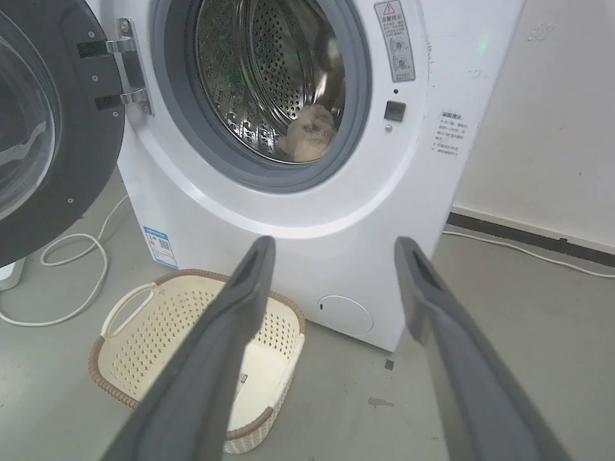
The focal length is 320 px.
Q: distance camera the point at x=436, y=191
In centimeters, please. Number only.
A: 38.2
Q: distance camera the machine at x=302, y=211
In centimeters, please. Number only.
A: 51.5
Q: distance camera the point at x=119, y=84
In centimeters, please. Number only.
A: 47.9
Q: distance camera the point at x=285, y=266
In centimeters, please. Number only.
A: 58.8
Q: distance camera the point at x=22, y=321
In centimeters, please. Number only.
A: 68.4
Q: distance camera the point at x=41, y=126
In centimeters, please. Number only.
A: 37.8
